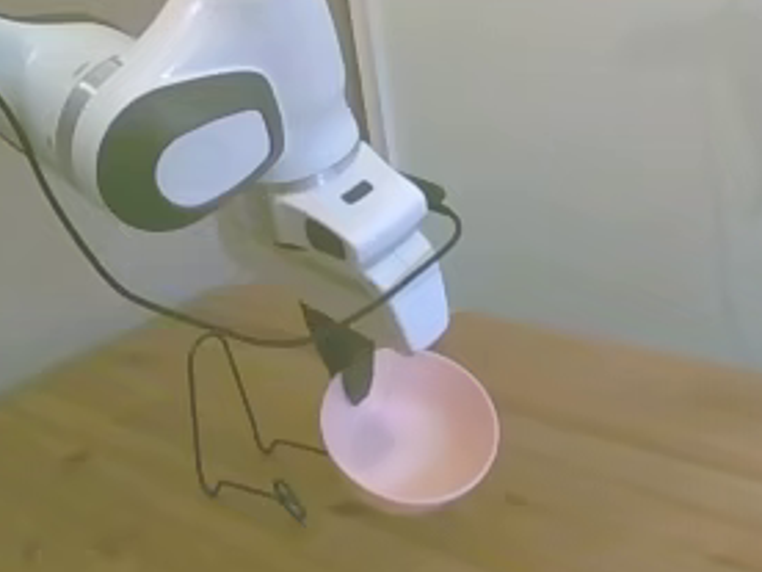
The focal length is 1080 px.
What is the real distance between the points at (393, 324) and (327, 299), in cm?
6.7
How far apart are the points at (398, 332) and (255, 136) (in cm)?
16.3
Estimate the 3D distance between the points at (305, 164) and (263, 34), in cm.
9.0
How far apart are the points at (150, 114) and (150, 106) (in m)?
0.005
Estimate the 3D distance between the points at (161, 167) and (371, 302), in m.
0.178
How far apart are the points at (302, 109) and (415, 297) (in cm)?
13.7
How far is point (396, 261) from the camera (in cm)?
66.3
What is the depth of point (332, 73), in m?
0.647
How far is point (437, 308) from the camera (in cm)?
68.9
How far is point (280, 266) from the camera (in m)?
0.754
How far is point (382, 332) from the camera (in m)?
0.699
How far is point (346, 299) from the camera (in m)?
0.711
